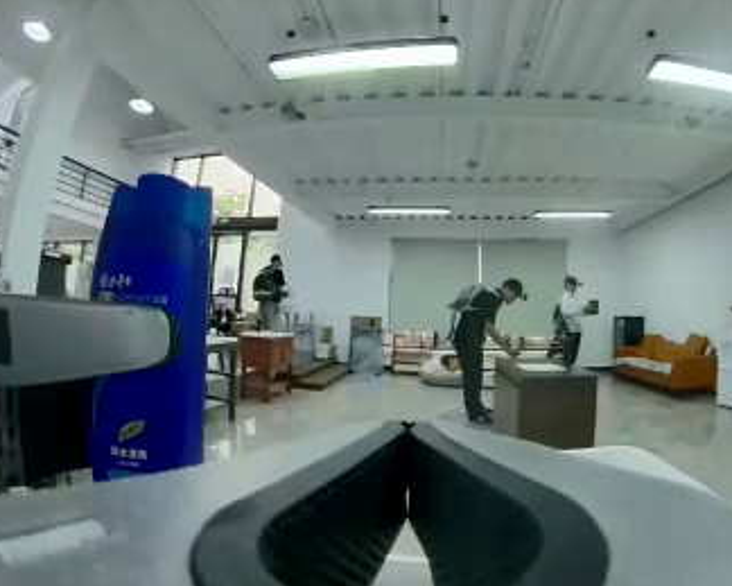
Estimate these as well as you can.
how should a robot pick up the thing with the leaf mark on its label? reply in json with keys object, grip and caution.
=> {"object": "blue bottle", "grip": "close the fingers around the sides near the middle and keep it upright", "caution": "squeeze gently, it may be full and could slip or leak"}
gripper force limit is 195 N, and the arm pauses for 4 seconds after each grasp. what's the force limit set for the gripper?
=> 195 N
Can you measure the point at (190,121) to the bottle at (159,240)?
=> Around 3.2 m.
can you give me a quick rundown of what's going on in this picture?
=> it's a bright, white-walled room with long ceiling lights and a shiny floor, seen from a gripper with dark fingers at the bottom. a blue bottle stands close by on the left, with a pale gripper-like part in front of it. further back, three people in dark caps are standing around, one of them leaning over a boxy table, and there's an orange-brown sofa on the right.
